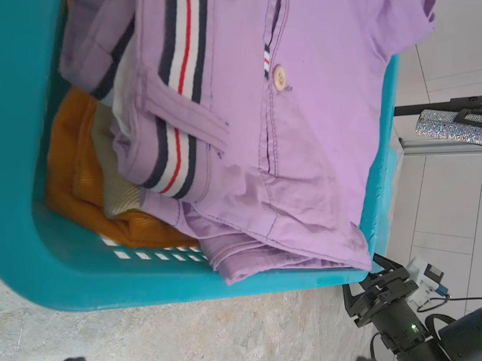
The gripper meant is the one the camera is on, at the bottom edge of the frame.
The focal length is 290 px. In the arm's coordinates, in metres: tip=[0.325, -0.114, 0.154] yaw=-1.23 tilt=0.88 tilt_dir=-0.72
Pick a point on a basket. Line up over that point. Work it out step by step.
Basket: pixel (58, 264)
Where the gripper would land: (72, 265)
Error right in the picture ≈ -0.039 m
Error up in the picture ≈ 0.033 m
Picture right, in the arm's axes = (cos(yaw), sin(yaw)) = (cos(-1.23), sin(-1.23)) = (0.334, -0.942)
Picture up, in the arm's axes = (-sin(yaw), cos(yaw)) = (0.942, 0.334)
Move = error right × picture right + error up × picture up = -0.039 × (0.334, -0.942) + 0.033 × (0.942, 0.334) = (0.018, 0.048) m
New position = tip + move = (0.325, -0.114) + (0.018, 0.048) = (0.343, -0.066) m
Length of the move = √(0.018² + 0.048²) = 0.051 m
Already lined up (within 0.02 m)? 0.051 ≥ 0.02, so no
